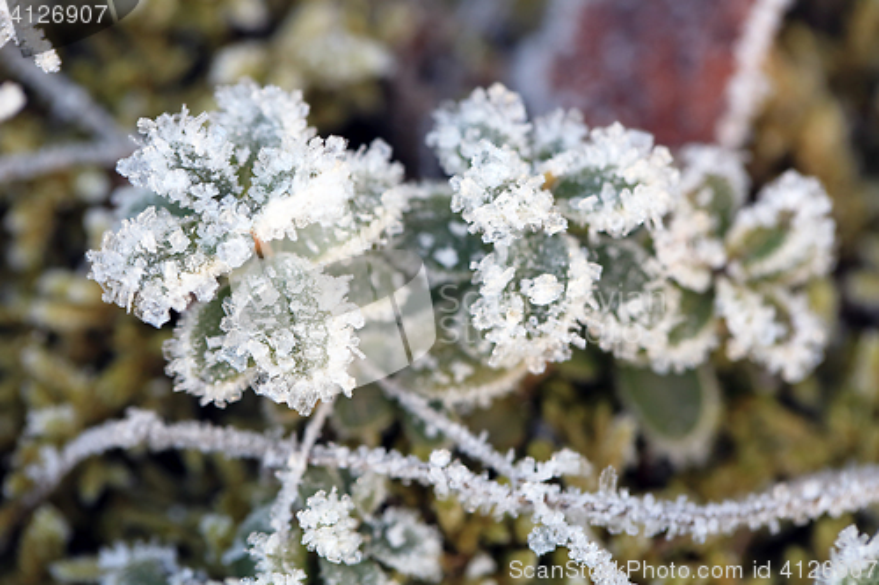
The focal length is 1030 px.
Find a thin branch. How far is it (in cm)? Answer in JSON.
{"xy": [297, 471], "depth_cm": 8.7}
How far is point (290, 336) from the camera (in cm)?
7.6
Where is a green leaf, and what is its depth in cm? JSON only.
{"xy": [203, 355], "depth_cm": 7.9}
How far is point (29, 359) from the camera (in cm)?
11.3
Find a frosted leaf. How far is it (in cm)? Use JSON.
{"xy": [166, 262], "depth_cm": 7.6}
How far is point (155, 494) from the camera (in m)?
0.11
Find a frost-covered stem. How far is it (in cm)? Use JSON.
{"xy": [155, 443], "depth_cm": 9.4}
